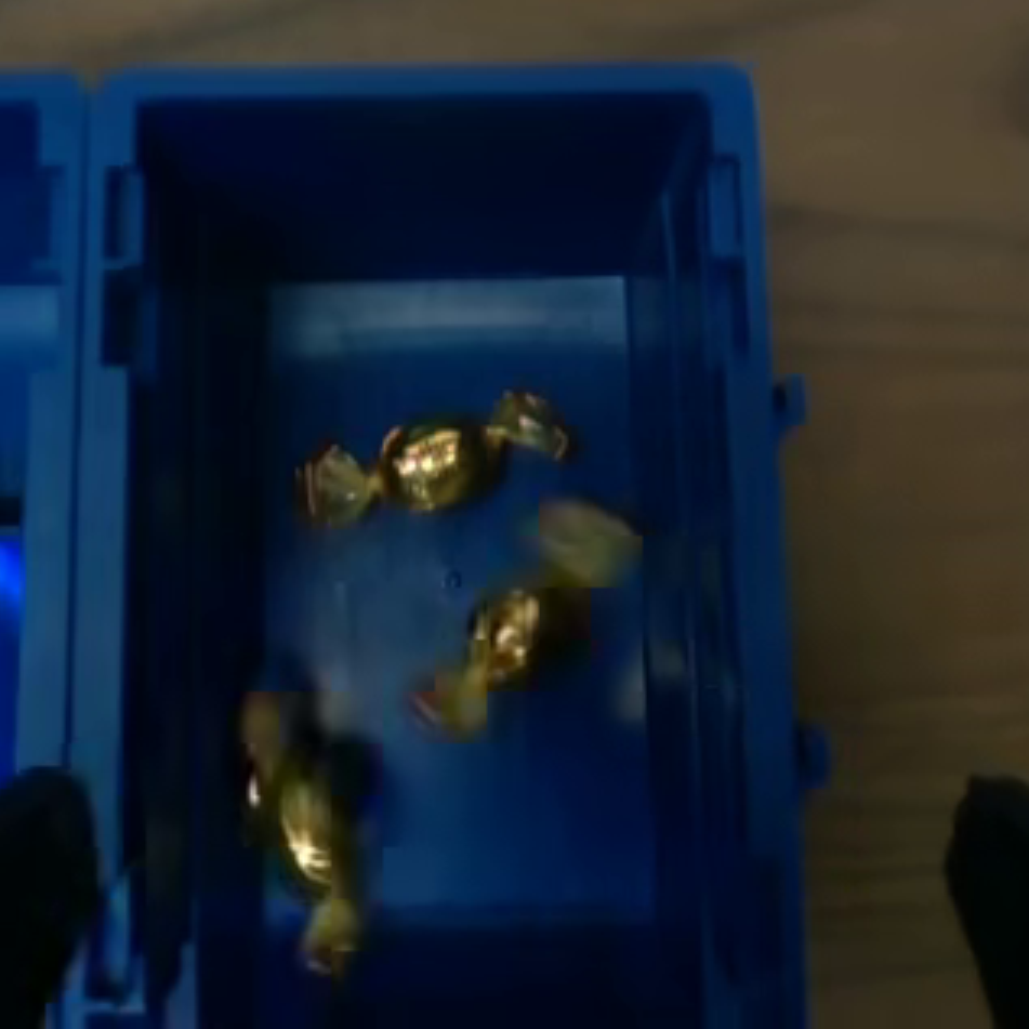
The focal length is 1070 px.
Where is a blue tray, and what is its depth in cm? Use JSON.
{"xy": [8, 287], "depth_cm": 22.9}
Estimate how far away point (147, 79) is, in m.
0.16
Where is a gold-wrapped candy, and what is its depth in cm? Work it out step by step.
Position in the image: (433, 472)
Edges: (300, 503), (562, 425)
Span in the image = √((562 − 300)² + (503 − 425)²) = 273 px
Physical span ≈ 5.8 cm
Depth = focal length × physical span ÷ span in the image = 1070 × 5.8 ÷ 273 = 22.7 cm
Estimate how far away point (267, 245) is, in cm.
21.2
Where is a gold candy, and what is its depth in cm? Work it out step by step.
Position in the image: (303, 829)
Edges: (250, 694), (353, 950)
Span in the image = √((353 − 250)² + (950 − 694)²) = 276 px
Physical span ≈ 5.4 cm
Depth = focal length × physical span ÷ span in the image = 1070 × 5.4 ÷ 276 = 20.9 cm
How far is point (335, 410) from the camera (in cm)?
23.1
